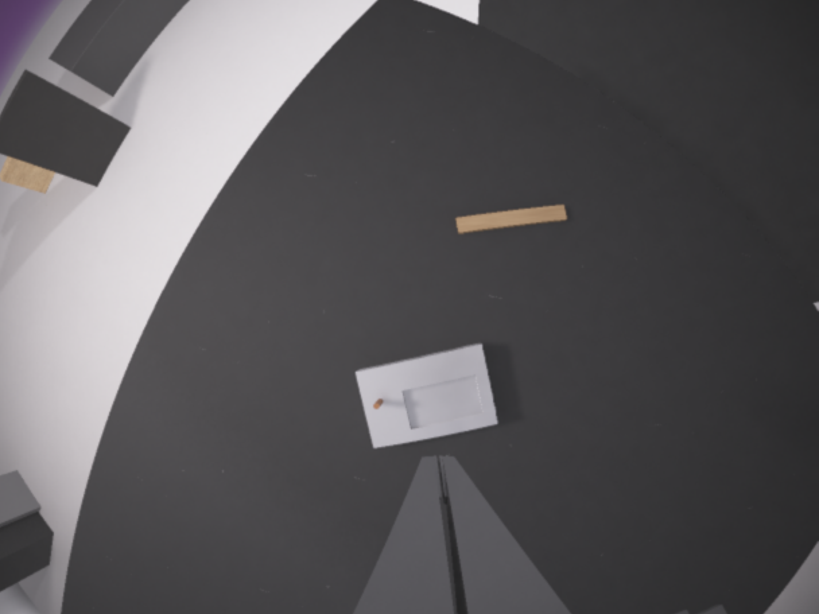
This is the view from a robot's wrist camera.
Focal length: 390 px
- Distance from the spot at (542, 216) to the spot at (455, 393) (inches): 8
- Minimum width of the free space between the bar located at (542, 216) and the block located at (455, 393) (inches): 4
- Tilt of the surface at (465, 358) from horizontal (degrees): 0
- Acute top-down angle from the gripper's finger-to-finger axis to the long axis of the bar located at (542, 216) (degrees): 8
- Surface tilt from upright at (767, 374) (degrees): 90
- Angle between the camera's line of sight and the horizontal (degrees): 84
